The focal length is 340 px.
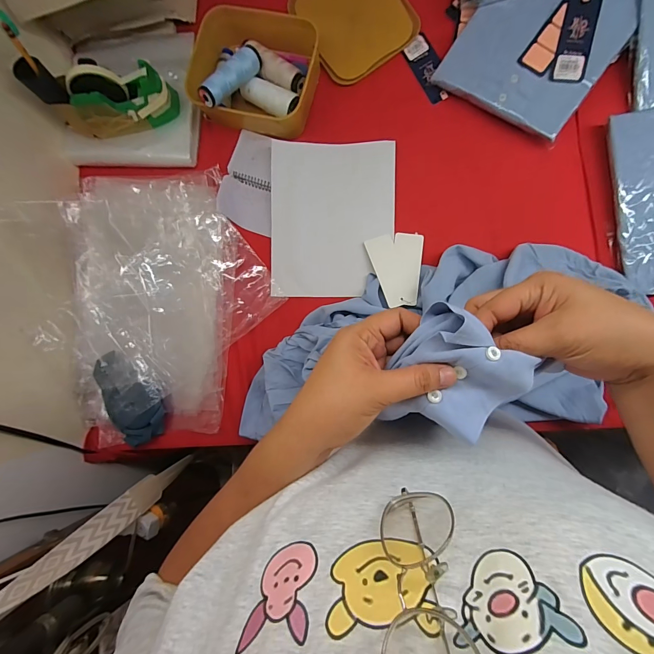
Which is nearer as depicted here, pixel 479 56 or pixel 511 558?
pixel 511 558

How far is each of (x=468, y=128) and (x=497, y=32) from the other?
12.8 cm

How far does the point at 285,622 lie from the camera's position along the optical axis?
18.0 centimetres

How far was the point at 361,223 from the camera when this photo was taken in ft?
1.862

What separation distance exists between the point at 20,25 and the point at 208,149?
0.343 m

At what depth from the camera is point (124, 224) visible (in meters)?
0.613

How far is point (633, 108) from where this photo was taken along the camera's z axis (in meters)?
0.498

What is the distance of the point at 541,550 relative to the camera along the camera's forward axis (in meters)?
0.180

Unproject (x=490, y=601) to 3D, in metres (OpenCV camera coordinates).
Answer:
(0.082, 0.138, 0.170)

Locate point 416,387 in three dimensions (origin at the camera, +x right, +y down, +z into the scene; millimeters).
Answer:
(64, 43, 242)

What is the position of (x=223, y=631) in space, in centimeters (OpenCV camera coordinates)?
(-5.8, 17.1, 19.1)

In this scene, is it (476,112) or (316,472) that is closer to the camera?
(316,472)

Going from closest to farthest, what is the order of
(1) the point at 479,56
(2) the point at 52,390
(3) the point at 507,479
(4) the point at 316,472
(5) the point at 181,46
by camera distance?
(3) the point at 507,479 < (4) the point at 316,472 < (1) the point at 479,56 < (2) the point at 52,390 < (5) the point at 181,46

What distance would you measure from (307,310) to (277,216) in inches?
6.61

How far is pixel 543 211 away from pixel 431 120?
0.236 m

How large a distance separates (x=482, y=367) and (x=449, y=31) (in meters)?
0.604

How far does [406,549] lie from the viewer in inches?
7.87

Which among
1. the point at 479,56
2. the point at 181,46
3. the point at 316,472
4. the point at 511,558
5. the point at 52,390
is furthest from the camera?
the point at 181,46

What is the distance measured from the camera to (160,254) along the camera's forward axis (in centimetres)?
58.1

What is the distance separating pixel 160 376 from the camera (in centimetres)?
58.5

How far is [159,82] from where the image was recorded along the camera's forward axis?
557 mm

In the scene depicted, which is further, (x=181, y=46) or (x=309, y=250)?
(x=181, y=46)

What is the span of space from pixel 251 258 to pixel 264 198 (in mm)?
111
